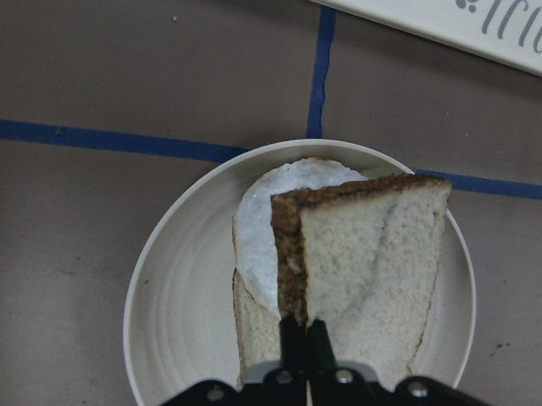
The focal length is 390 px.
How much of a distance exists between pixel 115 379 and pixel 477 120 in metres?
0.272

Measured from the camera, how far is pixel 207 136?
0.731 ft

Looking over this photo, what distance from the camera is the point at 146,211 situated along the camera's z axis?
219mm

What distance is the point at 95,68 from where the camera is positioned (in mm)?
209

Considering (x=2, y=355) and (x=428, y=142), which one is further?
(x=428, y=142)

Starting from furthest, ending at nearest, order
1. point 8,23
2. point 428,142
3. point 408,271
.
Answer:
point 428,142
point 8,23
point 408,271

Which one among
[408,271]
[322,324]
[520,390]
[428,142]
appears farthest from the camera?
[520,390]

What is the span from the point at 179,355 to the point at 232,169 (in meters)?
0.107

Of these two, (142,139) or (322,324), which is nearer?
(322,324)

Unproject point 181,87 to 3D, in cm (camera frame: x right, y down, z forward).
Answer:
(-5.0, -6.4, 21.8)

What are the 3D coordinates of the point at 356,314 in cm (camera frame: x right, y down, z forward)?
(3.4, 4.6, 16.1)

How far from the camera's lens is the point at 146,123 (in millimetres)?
216

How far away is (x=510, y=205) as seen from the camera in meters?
0.266

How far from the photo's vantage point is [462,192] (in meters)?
0.258

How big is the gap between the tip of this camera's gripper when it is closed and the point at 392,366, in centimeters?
4.9

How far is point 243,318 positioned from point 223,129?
10.5 cm

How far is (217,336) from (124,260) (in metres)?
0.067

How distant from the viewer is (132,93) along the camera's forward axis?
0.213 meters

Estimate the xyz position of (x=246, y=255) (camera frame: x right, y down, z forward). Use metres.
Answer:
(-0.014, 0.027, 0.205)

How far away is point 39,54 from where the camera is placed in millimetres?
203

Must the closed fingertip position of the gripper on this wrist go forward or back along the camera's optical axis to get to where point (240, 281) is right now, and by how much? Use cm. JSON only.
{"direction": "forward", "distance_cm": 5.0}

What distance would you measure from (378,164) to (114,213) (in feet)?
0.484

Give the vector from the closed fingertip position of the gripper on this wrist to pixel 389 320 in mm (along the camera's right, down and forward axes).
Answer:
(40, -6, 14)

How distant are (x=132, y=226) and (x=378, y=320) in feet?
0.451

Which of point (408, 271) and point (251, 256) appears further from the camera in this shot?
point (251, 256)

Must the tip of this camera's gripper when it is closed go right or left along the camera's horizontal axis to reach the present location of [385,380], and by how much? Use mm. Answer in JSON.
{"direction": "right", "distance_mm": 39}

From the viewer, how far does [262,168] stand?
0.683 ft
